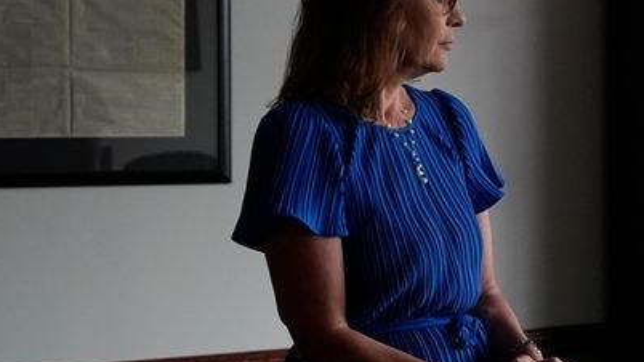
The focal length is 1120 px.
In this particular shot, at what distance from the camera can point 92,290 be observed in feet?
8.33

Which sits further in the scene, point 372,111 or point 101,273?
point 101,273

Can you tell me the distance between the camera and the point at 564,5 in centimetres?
284

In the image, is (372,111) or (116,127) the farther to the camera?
(116,127)

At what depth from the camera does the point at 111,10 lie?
248cm

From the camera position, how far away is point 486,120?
2.79 meters

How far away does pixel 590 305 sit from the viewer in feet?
9.61

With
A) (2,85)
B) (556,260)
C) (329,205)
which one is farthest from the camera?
(556,260)

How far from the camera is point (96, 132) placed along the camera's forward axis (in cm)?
249

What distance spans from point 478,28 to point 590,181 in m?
0.51

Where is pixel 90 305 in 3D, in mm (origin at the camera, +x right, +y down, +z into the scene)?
(-516, 276, 2540)

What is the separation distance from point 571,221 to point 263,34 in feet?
3.11

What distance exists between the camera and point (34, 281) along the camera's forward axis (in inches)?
98.4

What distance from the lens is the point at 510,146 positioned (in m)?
2.82

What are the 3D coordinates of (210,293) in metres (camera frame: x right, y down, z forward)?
(-0.26, 0.26, 2.63)

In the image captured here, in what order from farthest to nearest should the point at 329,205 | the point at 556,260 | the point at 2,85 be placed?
the point at 556,260 > the point at 2,85 > the point at 329,205

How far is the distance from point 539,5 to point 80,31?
114 cm

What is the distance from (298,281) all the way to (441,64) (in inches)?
14.5

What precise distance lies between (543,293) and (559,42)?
65cm

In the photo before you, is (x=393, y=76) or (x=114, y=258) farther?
(x=114, y=258)

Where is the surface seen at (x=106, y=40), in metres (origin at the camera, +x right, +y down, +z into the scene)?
(-0.48, -0.31, 2.48)

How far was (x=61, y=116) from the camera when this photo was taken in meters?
2.47

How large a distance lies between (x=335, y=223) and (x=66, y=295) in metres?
1.20
